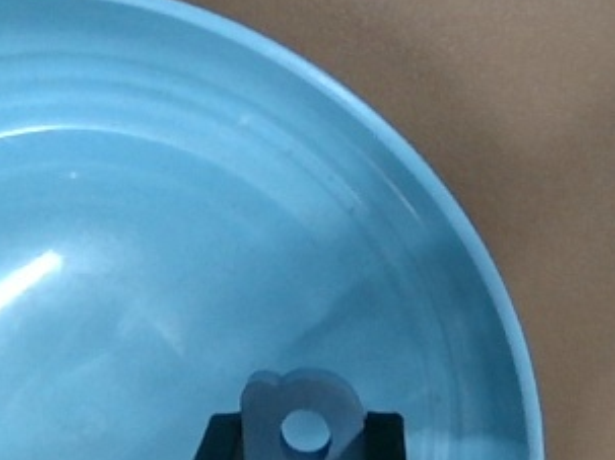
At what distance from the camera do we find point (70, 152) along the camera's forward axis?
17.0 centimetres

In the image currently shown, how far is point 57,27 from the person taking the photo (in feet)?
0.497

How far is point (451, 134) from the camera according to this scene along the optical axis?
0.552 ft

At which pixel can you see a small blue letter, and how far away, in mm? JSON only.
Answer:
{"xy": [295, 458], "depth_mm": 149}

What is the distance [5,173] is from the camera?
17.2cm

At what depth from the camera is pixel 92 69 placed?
0.524 ft

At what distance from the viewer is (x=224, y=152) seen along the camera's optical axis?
6.53 inches

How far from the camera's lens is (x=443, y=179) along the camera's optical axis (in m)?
0.171

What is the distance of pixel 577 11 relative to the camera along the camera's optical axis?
0.160 m

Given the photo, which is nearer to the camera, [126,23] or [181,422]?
[126,23]

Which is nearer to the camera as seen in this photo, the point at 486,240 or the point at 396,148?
the point at 396,148

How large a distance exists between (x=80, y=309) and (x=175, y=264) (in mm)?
24

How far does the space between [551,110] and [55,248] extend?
112 mm

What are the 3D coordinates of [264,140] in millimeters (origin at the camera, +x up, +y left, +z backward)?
(19, 9, -162)

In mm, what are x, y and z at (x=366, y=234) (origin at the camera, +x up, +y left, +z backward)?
(-1, -13, -165)

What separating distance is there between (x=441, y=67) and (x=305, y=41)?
0.030 meters

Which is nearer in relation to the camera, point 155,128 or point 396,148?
point 396,148

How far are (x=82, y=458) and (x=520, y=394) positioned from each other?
3.98 inches
